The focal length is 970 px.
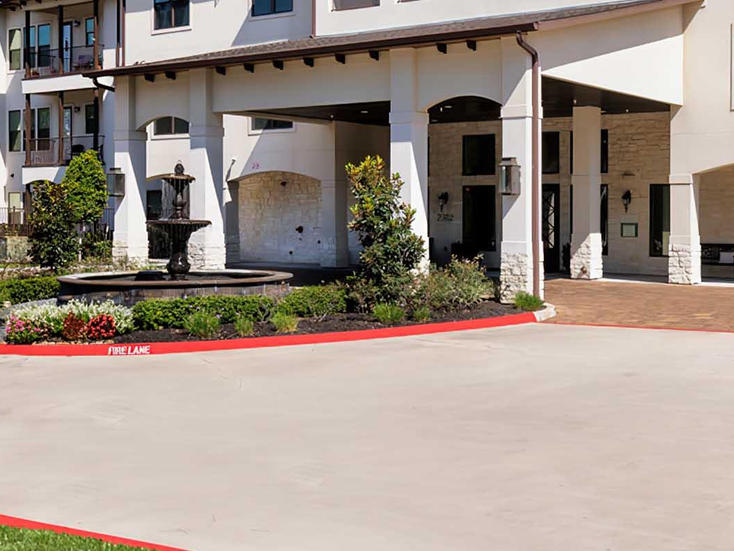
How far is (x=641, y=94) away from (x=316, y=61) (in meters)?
8.03

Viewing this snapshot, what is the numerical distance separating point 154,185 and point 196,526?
30.2m

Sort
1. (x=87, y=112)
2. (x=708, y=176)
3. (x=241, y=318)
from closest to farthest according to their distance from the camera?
(x=241, y=318)
(x=708, y=176)
(x=87, y=112)

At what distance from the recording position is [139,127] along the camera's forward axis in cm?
2901

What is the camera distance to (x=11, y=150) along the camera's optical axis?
45300 mm

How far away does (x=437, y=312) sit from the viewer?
18072 millimetres

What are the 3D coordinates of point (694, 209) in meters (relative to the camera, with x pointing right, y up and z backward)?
(8.37, 1.67, -23.92)

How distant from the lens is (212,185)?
89.0 feet

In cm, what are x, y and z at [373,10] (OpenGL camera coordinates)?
(23, 774, -2833)

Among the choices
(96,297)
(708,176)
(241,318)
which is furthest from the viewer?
(708,176)

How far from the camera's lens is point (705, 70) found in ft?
76.5

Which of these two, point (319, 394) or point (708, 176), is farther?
point (708, 176)

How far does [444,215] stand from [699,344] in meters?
18.0

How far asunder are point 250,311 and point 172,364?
2650 millimetres

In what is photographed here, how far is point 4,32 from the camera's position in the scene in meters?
45.1

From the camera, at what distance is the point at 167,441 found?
960 cm

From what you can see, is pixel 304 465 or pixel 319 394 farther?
pixel 319 394

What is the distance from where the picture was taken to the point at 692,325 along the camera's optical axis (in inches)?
653

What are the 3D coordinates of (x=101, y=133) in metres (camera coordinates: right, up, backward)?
(-10.29, 5.68, -40.55)

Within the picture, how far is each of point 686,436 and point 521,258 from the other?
1151cm

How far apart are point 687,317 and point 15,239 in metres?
29.5

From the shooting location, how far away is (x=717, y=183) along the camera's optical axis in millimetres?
25663
